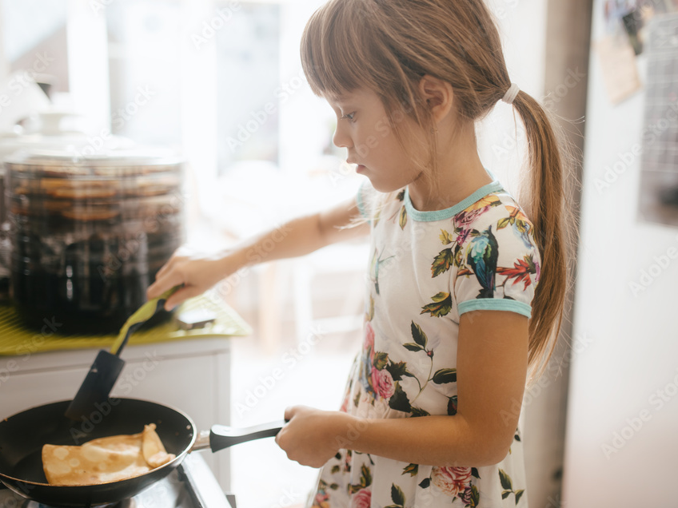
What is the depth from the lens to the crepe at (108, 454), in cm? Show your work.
Edges: (46, 479), (173, 454)
Physical size across the view ≈ 16.0 cm
Size in pixels = √((173 - 46)² + (479 - 454)²) = 129 px
Focal length ≈ 620 px
Depth = focal length · physical size / size in pixels = 620 · 16.0 / 129 = 76.9 cm
